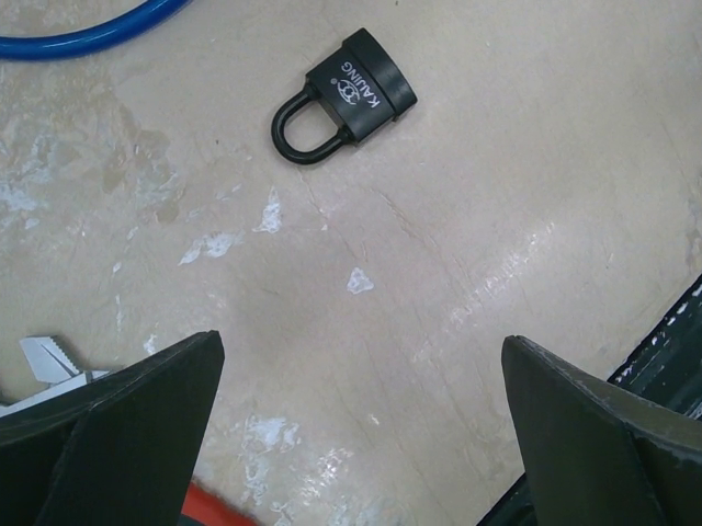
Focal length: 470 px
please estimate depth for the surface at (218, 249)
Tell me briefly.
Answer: 30.0 cm, roughly.
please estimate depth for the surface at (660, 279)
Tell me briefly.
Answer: 33.7 cm, roughly.
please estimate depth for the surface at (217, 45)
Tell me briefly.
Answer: 30.3 cm, roughly.
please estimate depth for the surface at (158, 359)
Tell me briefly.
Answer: 11.8 cm, roughly.
